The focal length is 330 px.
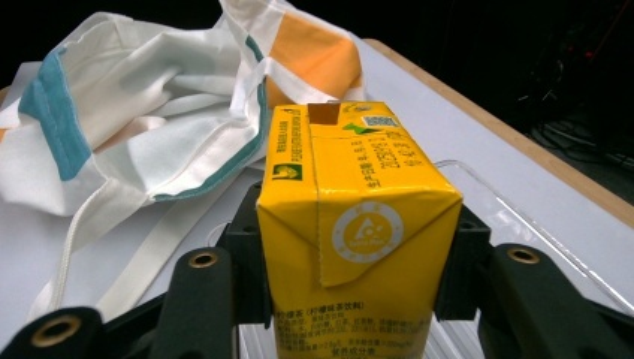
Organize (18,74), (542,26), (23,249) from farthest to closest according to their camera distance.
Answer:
(542,26) → (18,74) → (23,249)

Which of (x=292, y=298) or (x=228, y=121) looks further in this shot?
(x=228, y=121)

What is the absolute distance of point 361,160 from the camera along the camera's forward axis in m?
0.08

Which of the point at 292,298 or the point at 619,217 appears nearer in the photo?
the point at 292,298

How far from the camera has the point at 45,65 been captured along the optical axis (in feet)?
0.69

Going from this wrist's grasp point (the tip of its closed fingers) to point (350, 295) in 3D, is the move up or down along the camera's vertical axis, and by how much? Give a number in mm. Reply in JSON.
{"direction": "down", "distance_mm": 21}

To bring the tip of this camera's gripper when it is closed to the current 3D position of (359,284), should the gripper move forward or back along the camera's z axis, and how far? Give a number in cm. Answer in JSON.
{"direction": "back", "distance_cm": 3.7}

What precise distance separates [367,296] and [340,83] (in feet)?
0.86

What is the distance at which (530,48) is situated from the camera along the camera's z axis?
128.1 cm

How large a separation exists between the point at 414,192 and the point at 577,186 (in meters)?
0.35

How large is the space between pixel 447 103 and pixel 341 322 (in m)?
0.40

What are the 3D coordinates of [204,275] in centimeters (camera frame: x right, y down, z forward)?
(-2.2, 1.9, 6.3)

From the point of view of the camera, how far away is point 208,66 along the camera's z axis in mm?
351

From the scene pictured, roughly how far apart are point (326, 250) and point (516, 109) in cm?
175.3

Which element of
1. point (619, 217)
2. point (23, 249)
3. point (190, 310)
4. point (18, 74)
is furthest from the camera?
point (18, 74)

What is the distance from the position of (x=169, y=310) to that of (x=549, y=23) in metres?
1.59

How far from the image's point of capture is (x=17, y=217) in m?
0.25

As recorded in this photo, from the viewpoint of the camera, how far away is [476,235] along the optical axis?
7.4 centimetres

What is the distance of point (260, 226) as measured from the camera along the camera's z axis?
68mm

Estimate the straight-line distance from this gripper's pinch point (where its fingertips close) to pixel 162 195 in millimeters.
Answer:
142

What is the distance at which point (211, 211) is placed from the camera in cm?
26.7

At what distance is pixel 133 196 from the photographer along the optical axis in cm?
19.0

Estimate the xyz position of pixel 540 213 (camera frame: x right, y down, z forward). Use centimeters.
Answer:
(19.7, 3.0, 28.4)

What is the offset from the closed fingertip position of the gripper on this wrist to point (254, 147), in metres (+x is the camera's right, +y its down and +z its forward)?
(-0.055, -0.031, 0.134)

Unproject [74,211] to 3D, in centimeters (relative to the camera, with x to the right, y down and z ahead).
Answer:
(-16.3, 2.2, 21.7)

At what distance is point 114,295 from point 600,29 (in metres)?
2.12

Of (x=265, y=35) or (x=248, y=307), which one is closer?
(x=248, y=307)
